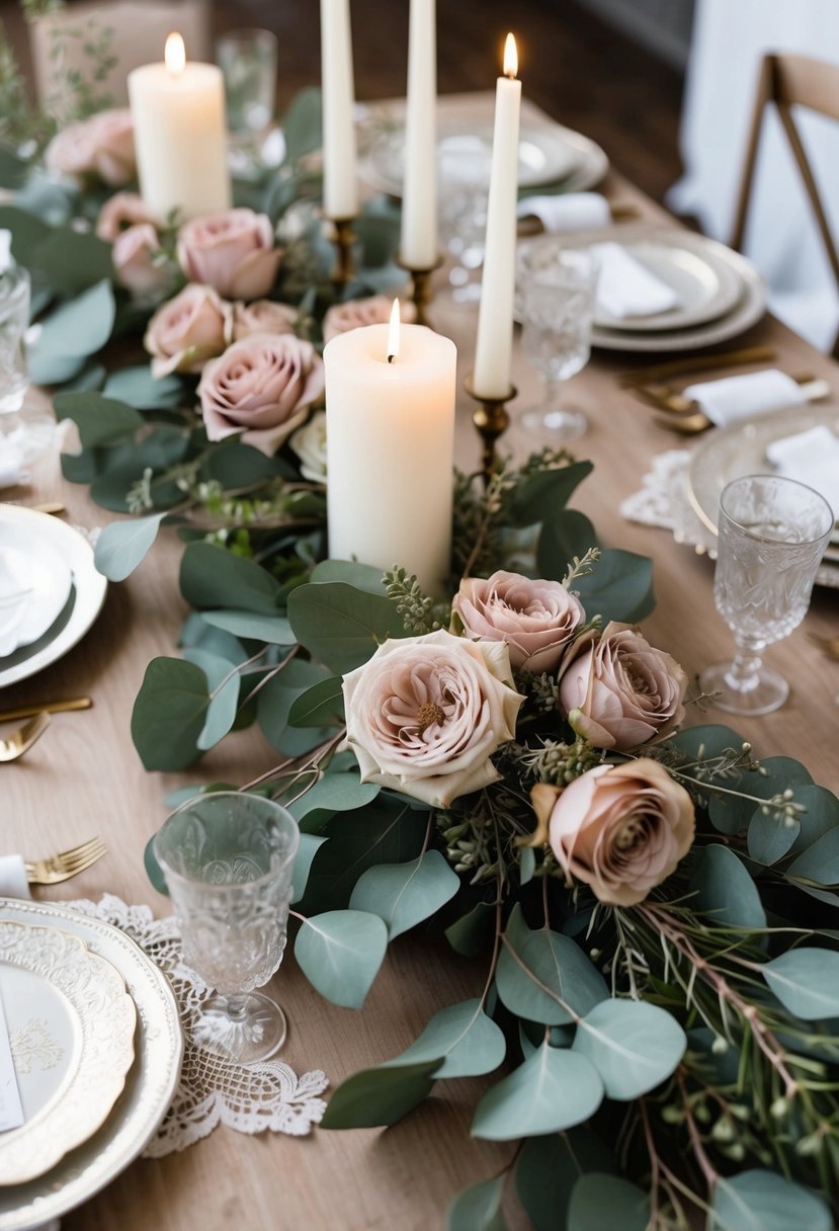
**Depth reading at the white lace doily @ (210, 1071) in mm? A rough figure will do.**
The range from the camera to the white lace doily @ (210, 1071) is 1014 mm.

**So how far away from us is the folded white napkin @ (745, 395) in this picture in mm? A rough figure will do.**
In this image, the depth of the folded white napkin @ (745, 395) is roughly 1498 mm.

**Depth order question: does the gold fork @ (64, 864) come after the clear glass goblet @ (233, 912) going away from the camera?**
Yes.

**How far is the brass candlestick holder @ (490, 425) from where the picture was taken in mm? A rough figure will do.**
Looking through the camera, the brass candlestick holder @ (490, 425) is about 1316 mm away.

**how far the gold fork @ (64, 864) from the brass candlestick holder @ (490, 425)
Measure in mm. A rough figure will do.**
The distance from the gold fork @ (64, 864) to the brass candlestick holder @ (490, 425) is 436 mm.

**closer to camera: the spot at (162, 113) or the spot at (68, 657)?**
In the depth comparison of the spot at (162, 113) and the spot at (68, 657), the closer one is the spot at (68, 657).

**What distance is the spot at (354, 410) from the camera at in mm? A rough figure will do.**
The spot at (354, 410) is at a depth of 1161 mm.

